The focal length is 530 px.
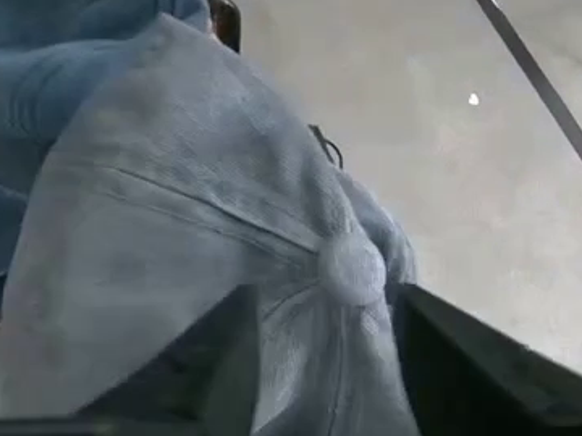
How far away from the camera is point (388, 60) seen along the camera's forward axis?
1.72 metres

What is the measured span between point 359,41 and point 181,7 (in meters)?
1.64

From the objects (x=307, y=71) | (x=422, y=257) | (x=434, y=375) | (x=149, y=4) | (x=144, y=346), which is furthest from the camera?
(x=307, y=71)

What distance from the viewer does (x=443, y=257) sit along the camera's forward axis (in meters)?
1.44

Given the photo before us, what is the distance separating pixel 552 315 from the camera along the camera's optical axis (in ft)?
4.66

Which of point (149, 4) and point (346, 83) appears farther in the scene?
point (346, 83)

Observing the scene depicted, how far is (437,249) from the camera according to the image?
1444 mm

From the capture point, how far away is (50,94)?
173mm

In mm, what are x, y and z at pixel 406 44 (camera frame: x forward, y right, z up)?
(1765, 389, 586)

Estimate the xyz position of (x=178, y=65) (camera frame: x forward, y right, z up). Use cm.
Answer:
(12.1, -2.6, 3.6)

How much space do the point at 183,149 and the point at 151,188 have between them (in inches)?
0.44

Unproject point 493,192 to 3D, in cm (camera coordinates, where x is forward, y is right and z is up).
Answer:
(156.0, 60.1, 7.5)

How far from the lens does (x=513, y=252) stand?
1484 mm

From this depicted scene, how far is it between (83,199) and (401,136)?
1.54 meters

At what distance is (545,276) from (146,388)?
1.59 metres

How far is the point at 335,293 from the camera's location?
0.12 m

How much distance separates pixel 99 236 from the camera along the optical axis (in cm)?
11.5

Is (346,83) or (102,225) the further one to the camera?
(346,83)

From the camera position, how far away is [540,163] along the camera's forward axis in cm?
163.5

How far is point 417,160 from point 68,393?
1.52 meters

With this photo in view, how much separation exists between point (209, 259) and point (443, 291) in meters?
1.36

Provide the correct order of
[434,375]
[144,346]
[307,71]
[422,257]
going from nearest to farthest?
1. [434,375]
2. [144,346]
3. [422,257]
4. [307,71]
